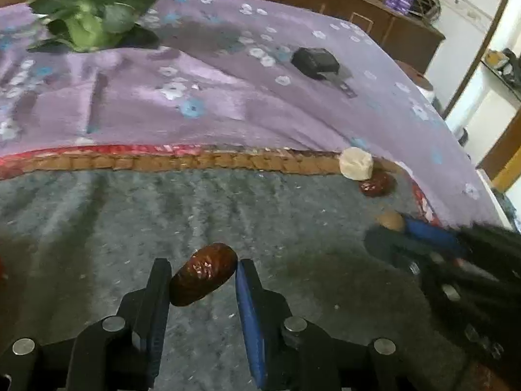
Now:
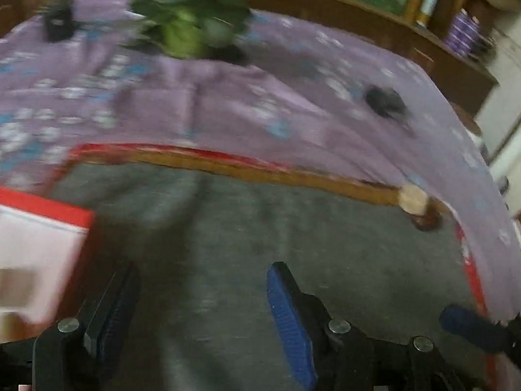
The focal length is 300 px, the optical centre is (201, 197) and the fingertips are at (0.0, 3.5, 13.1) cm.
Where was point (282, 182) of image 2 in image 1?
[191, 167]
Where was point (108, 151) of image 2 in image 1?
[4, 165]
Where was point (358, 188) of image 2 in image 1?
[286, 160]
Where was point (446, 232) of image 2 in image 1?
[401, 195]
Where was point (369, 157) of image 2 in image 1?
[300, 124]
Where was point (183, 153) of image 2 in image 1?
[79, 153]
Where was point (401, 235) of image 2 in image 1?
[345, 206]
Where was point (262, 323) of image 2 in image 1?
[182, 335]
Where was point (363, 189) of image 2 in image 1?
[293, 161]
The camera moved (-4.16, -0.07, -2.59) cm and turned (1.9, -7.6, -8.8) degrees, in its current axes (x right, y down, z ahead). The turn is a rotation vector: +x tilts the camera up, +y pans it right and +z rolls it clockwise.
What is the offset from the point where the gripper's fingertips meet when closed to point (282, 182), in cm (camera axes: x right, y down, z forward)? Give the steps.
In image 1: (191, 167)
Lens distortion: small
Without the rotation = (191, 167) rotated by (-1.9, 7.6, 8.8) degrees = (235, 179)
Disparity in x = 235 - 282 = -47 px
Pixels from centre = 235 - 201 = 34 px
Depth = (focal length · move right - pixels from centre · move ahead) / disparity = (300 · (-4.16) - 34 · (-2.59)) / (-47) = (-1248 - (-88.06)) / (-47) = -1159.94 / (-47) = 24.7 cm
Right of the camera = (x - centre x) · depth / focal length = (282 - 201) · 24.7 / 300 = 6.7 cm
Down from the camera = (y - centre y) · depth / focal length = (182 - 197) · 24.7 / 300 = -1.2 cm
From the fingertips = (right, down, depth) - fingertips = (6.7, -1.2, 24.7) - (0.0, 3.5, 13.1) = (6.7, -4.7, 11.6) cm
Is that point where the fingertips would close? no
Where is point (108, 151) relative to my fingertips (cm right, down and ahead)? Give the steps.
In image 1: (4, 165)
Lens distortion: too large to triangulate
Depth by eye ≈ 24.0 cm
Right of the camera ≈ -7.8 cm
Down from the camera ≈ -3.8 cm
From the fingertips = (right, down, depth) - fingertips = (-7.8, -3.8, 24.0) - (0.0, 3.5, 13.1) = (-7.8, -7.3, 10.9) cm
Is that point where the fingertips would close? no
